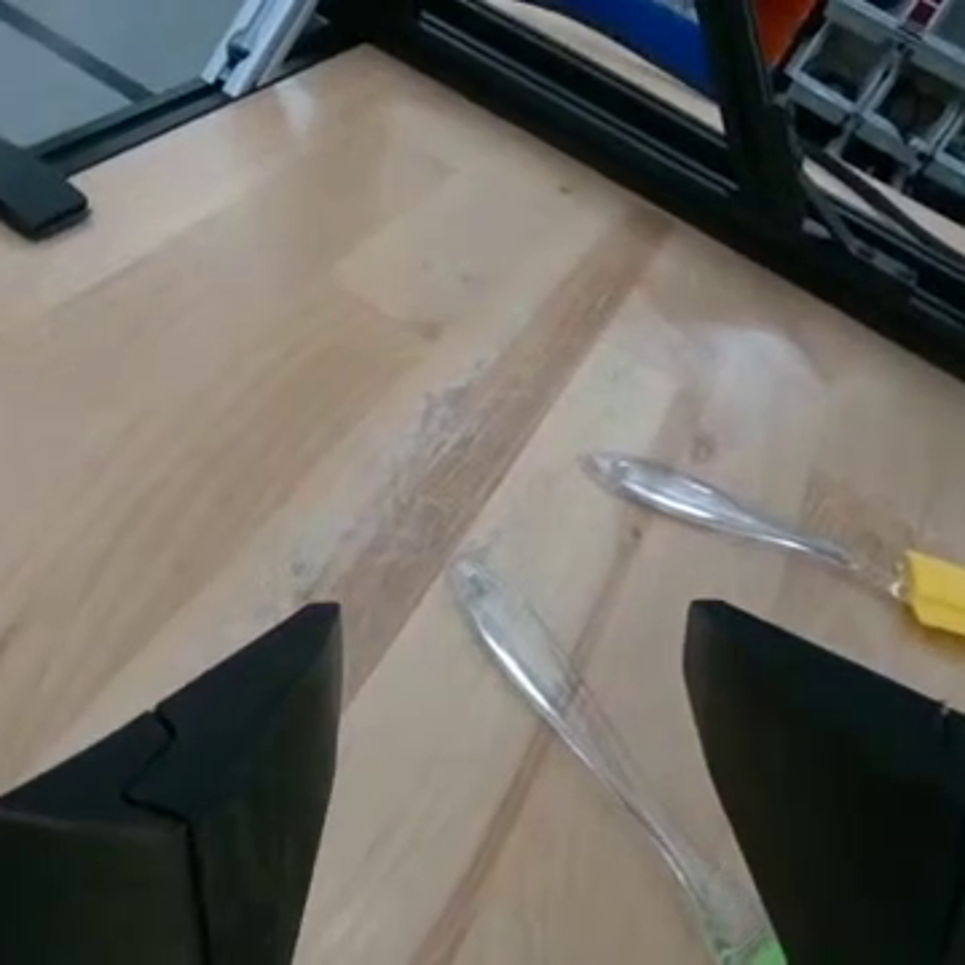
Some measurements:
Q: If we only count the gripper's forward direction, how far is the yellow spatula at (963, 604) from the fingertips?
A) 0.163 metres
B) 0.085 metres
A: A
Q: State the lateral offset of the yellow spatula with respect to the gripper tips.
A) right 0.170 metres
B) left 0.170 metres
A: A
